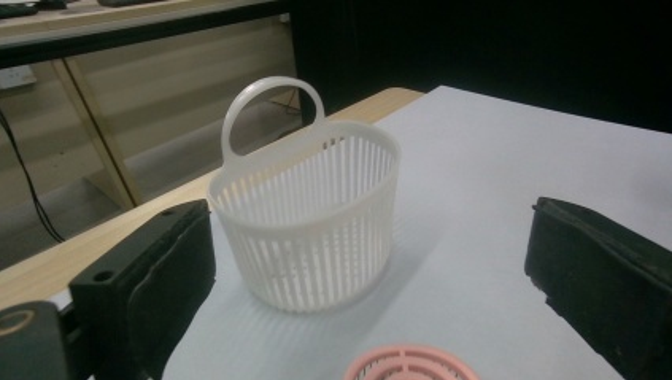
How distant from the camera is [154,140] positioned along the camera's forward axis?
4.431ft

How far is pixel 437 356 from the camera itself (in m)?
0.187

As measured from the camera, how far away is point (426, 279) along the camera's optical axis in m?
0.266

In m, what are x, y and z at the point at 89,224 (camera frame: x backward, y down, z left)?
(-1.339, 0.138, 0.971)

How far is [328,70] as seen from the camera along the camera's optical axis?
4.590 ft

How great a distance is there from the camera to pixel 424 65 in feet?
3.551

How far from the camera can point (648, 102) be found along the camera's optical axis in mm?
611

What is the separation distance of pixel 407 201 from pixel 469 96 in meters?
0.309

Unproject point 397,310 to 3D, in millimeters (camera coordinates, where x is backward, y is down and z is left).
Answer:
(-244, 86, -44)

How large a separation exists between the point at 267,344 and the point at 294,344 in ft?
0.059

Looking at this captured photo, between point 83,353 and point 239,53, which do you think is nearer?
point 83,353

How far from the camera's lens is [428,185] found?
14.43 inches

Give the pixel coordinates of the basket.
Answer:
(312, 218)

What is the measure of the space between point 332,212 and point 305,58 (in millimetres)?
1258

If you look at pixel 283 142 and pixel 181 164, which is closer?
pixel 283 142

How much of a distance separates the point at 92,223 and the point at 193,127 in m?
0.542

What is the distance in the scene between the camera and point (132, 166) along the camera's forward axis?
1501mm

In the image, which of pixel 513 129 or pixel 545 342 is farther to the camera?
pixel 513 129
